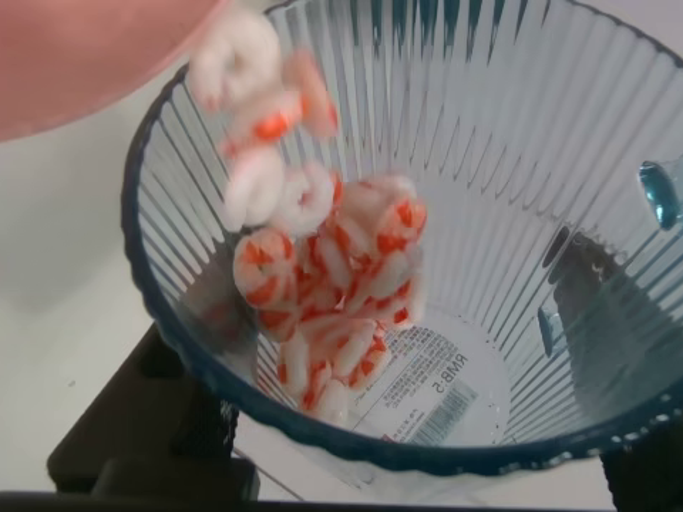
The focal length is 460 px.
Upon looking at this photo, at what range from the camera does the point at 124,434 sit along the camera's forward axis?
0.072 meters

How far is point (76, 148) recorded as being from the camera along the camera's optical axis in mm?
204

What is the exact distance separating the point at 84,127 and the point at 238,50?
0.126 m

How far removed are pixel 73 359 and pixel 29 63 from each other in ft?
0.820

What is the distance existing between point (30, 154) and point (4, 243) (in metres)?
0.042

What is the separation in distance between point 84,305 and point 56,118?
210 millimetres

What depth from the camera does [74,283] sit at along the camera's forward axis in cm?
25.8

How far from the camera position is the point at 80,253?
9.72 inches

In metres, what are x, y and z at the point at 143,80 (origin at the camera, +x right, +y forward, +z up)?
(-0.046, 0.110, 0.041)

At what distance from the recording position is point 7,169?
18.3 cm

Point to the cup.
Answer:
(485,256)

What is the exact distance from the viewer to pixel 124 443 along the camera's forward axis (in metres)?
0.070

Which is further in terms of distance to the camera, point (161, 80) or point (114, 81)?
point (161, 80)

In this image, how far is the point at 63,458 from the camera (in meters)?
0.068

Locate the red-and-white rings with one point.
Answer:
(322, 270)

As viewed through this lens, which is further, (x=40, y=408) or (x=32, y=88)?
(x=40, y=408)

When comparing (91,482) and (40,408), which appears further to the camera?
(40,408)

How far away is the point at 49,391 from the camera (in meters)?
0.297

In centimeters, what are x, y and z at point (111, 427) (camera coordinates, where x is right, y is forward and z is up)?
(-3.5, 7.2, -2.6)
